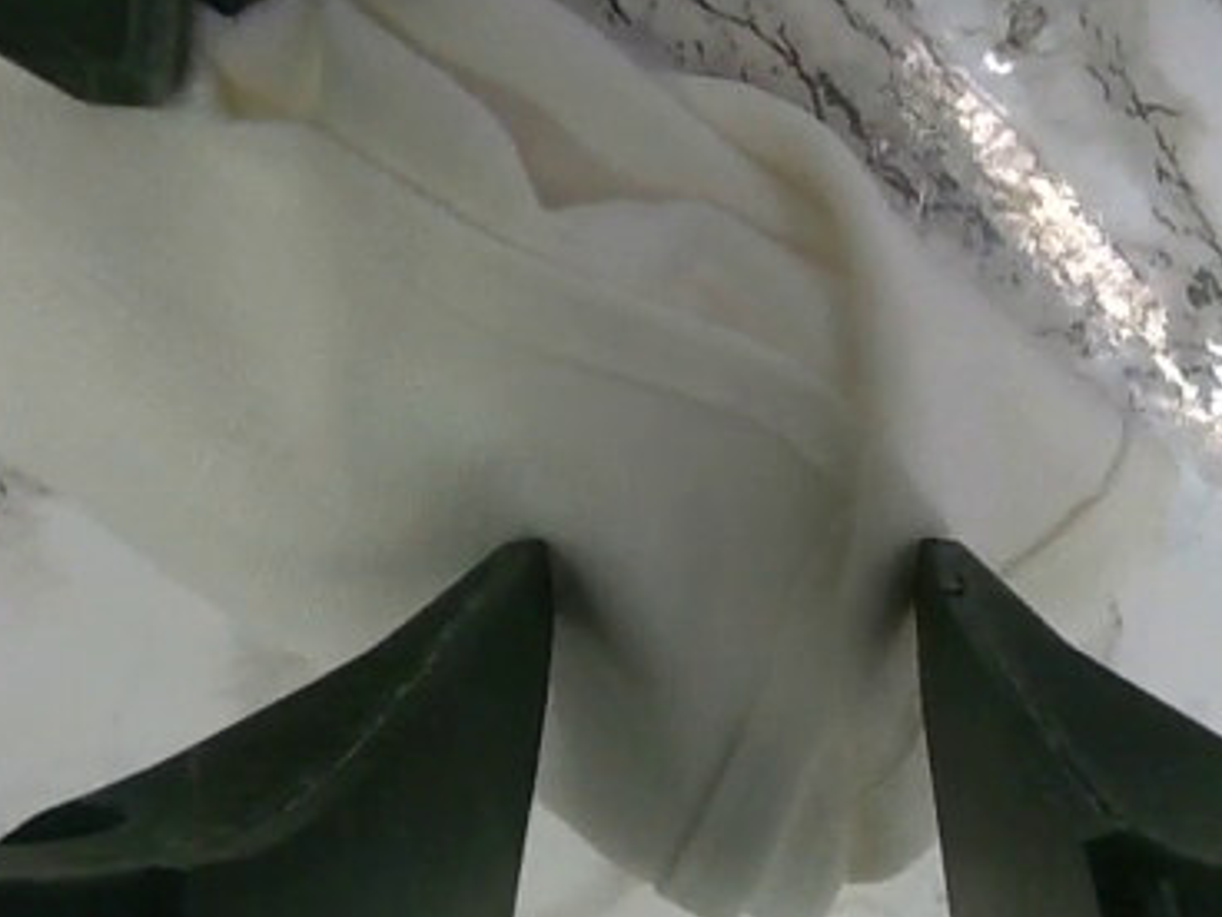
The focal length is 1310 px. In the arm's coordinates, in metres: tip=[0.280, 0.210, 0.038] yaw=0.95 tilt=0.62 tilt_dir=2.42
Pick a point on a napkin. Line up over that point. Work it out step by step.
Napkin: pixel (546, 337)
Where the gripper would land: (732, 561)
Gap right in the image ≈ -0.020 m
Gap up in the image ≈ 0.026 m
Image right, in the arm's axes = (cos(yaw), sin(yaw)) = (cos(0.95), sin(0.95)) = (0.582, 0.813)
Image up, in the arm's axes = (-sin(yaw), cos(yaw)) = (-0.813, 0.582)
Move = gap right × image right + gap up × image up = -0.020 × (0.582, 0.813) + 0.026 × (-0.813, 0.582) = (-0.033, -0.001) m
New position = tip + move = (0.280, 0.210) + (-0.033, -0.001) = (0.247, 0.209) m
Distance to move = √((-0.033)² + (-0.001)²) = 0.033 m
Lined up already (within 0.02 m)? 0.033 ≥ 0.02, so no
